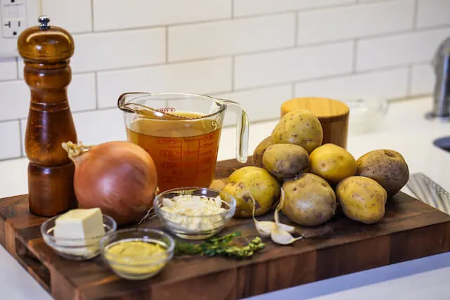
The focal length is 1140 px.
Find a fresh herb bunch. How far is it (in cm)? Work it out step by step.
Pixel: (220, 247)
Edges: (175, 248), (264, 246)
Apparent size = √((264 − 175)² + (248 − 246)²) = 89 px
True size ≈ 9.2 cm
Depth = focal length × true size / apparent size = 1140 × 9.2 / 89 = 117.8 cm
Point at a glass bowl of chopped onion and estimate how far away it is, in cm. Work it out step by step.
Pixel: (194, 211)
Edges: (155, 210), (233, 213)
Apparent size = √((233 − 155)² + (213 − 210)²) = 78 px
True size ≈ 8.4 cm
Depth = focal length × true size / apparent size = 1140 × 8.4 / 78 = 122.8 cm
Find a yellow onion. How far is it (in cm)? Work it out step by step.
Pixel: (114, 178)
Edges: (62, 146), (152, 202)
Apparent size = √((152 − 62)² + (202 − 146)²) = 106 px
True size ≈ 11.3 cm
Depth = focal length × true size / apparent size = 1140 × 11.3 / 106 = 121.5 cm
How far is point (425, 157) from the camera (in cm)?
164.1
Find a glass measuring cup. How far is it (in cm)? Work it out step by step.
Pixel: (181, 133)
Edges: (117, 105), (245, 156)
Apparent size = √((245 − 117)² + (156 − 105)²) = 138 px
True size ≈ 15.7 cm
Depth = focal length × true size / apparent size = 1140 × 15.7 / 138 = 129.7 cm
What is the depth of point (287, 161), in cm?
125.7
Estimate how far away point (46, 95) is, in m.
1.222
